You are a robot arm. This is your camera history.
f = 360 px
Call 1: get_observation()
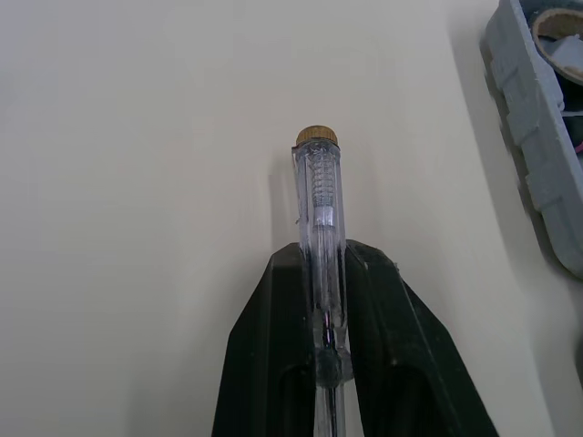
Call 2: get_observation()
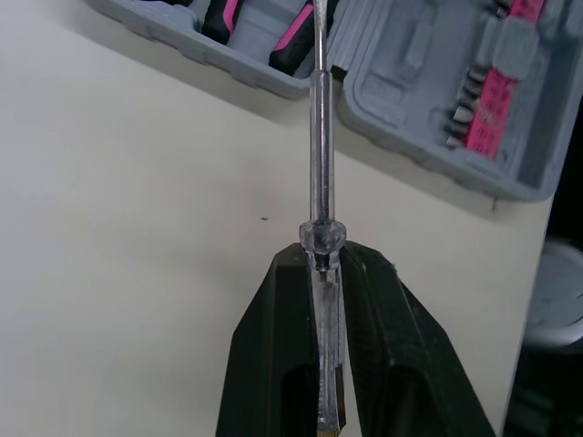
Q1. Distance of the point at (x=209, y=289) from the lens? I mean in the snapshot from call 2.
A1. 6.2 in.

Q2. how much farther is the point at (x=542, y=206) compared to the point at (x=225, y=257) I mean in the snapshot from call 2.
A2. The point at (x=542, y=206) is farther by 1.6 in.

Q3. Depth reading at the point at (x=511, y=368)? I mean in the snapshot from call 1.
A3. 4.0 in from the camera.

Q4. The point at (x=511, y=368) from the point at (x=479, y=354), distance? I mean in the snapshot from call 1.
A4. 0.4 in or so.

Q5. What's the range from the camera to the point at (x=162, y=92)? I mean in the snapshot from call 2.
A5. Its depth is about 6.2 in.

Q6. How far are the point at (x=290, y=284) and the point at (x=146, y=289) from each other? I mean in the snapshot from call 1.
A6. They're about 2.0 in apart.

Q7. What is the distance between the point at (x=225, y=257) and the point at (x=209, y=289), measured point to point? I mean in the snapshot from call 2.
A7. Estimated: 0.6 in.

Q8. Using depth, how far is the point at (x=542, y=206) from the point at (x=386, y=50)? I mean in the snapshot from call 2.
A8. roughly 4.9 in

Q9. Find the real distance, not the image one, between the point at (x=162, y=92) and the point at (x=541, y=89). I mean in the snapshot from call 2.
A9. Straight line: 7.9 in.

